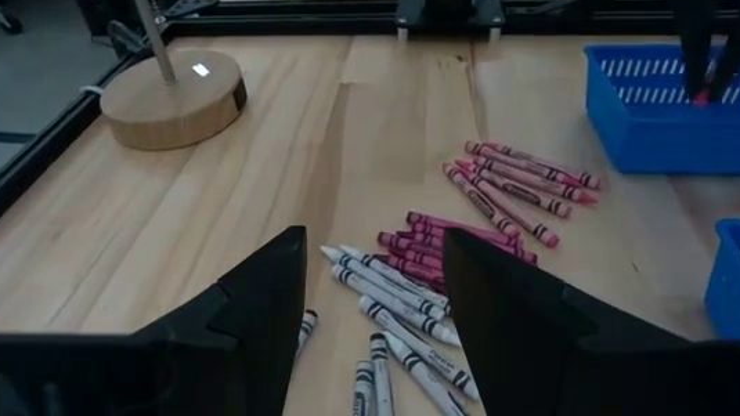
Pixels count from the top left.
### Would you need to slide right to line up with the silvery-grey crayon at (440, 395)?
yes

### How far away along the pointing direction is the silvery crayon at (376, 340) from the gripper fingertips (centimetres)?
About 10.7 cm along the axis.

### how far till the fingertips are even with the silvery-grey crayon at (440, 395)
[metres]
Close to 0.077 m.

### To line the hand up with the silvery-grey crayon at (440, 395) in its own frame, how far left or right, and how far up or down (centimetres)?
You'd move 4.2 cm to the right and 12.9 cm down.

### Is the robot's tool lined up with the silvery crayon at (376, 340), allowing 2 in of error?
no

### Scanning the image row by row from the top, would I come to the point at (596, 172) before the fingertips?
Yes.

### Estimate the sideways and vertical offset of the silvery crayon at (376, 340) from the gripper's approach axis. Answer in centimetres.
In gripper coordinates, pointing the fingers straight at the silvery crayon at (376, 340) calls for a shift of 1.1 cm to the right and 12.0 cm down.

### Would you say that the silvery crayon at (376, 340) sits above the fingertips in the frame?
No.

